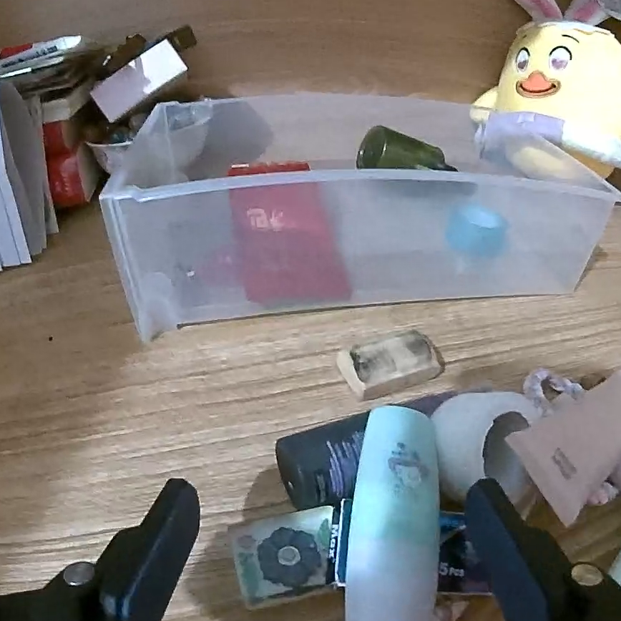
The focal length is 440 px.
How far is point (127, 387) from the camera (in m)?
0.180
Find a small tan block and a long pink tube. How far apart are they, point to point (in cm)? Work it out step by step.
Small tan block: pixel (390, 364), depth: about 18.2 cm
Long pink tube: pixel (590, 439), depth: about 12.7 cm
Difference in the image plane: about 6.7 cm
Depth difference = 18.2 - 12.7 = 5.5 cm
Distance = sqrt(difference in the image plane^2 + depth difference^2) = sqrt(6.7^2 + 5.5^2) = 8.7 cm
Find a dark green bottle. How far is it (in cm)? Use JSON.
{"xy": [401, 153], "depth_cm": 27.3}
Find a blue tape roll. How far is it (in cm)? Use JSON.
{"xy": [476, 232], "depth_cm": 19.6}
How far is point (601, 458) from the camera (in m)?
0.122
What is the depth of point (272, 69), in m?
0.336
